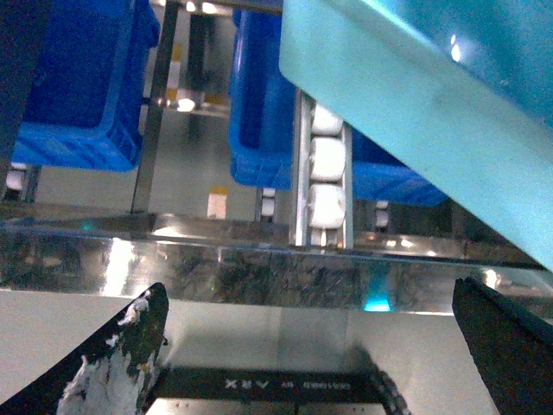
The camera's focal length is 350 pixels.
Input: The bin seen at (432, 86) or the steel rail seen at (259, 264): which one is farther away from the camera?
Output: steel rail
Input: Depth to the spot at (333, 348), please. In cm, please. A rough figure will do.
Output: 89
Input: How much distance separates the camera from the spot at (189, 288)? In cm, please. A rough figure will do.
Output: 22
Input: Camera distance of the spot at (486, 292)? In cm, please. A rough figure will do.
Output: 9
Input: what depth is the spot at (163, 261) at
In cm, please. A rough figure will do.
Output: 22
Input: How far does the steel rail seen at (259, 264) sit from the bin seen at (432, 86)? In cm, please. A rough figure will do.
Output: 14
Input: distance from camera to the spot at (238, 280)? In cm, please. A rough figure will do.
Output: 22
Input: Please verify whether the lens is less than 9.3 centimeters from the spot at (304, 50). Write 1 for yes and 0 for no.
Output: 0
